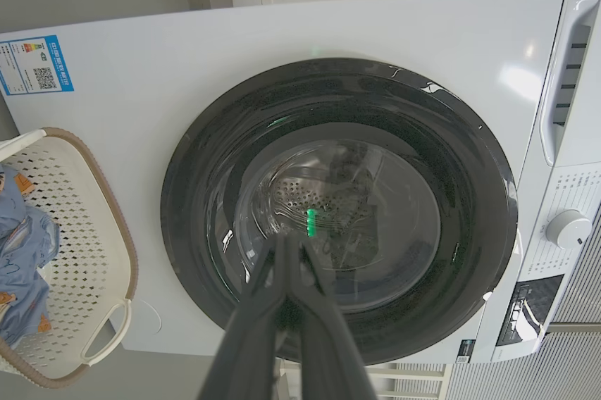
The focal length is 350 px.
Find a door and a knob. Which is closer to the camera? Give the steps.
Door: pixel (340, 91), depth ≈ 37.2 cm
Knob: pixel (568, 227), depth ≈ 44.4 cm
Depths: 37.2 < 44.4
Closer to the camera: door
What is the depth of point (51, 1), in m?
0.537
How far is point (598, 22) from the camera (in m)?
0.338
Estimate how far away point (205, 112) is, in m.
0.396
